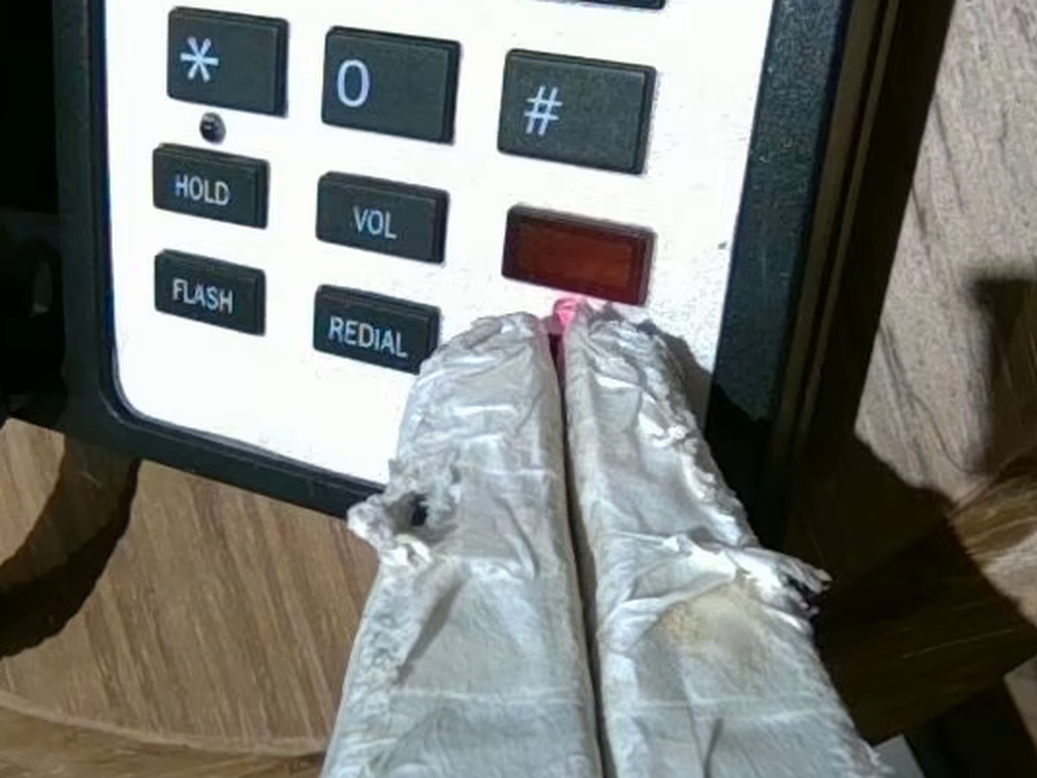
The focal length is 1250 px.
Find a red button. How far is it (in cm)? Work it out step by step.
Pixel: (579, 252)
Edges: (506, 242), (649, 269)
Span in the image = sqrt((649 - 506)^2 + (269 - 242)^2) = 146 px
True span ≈ 1.5 cm
Depth = focal length * true span / span in the image = 1250 * 1.5 / 146 = 12.8 cm
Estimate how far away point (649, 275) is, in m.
0.123
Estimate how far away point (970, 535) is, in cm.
14.4
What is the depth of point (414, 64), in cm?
12.7
